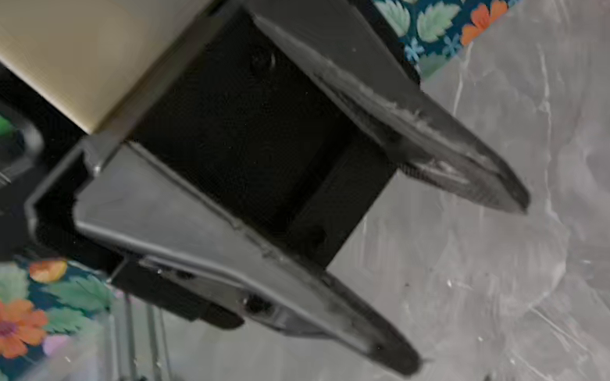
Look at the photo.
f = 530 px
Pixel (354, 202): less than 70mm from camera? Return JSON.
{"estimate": false}

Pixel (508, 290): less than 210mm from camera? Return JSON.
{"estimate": false}

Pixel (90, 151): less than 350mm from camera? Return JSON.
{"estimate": true}

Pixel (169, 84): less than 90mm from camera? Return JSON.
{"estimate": false}

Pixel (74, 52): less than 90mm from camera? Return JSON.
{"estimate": false}

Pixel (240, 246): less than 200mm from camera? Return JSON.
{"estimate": true}

